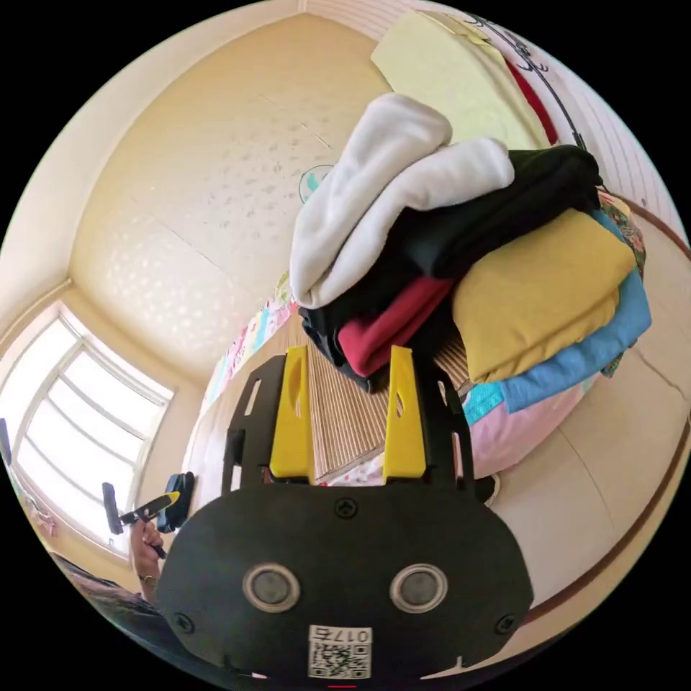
In this picture, how far from the camera is point (425, 492)? Roughly is fine. Don't use digits. Answer: five centimetres
what depth is point (315, 370) at
Roughly is fine. Don't use digits. Answer: sixty-two centimetres
please estimate depth for point (299, 281)
Roughly is fine. Don't use digits. Answer: nineteen centimetres
Can you tell how far point (378, 417) is from the camera? Roughly is fine. Don't use digits. Answer: thirty-seven centimetres
What depth would a depth sensor at the camera report for point (349, 496)? Roughly is fine. Don't use digits. Answer: five centimetres
What distance is there between point (233, 509) and point (378, 417)? Roughly is fine. Don't use digits. Answer: thirty-six centimetres
How far off is point (233, 509) from whoever took this picture? Roughly is fine. Don't use digits. Answer: four centimetres
